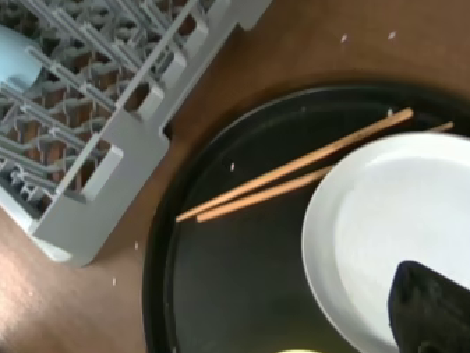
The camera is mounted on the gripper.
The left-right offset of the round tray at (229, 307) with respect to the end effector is 5 centimeters to the right.
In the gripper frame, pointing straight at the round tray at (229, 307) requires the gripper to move down.
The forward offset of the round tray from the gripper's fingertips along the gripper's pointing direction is 23 centimeters.
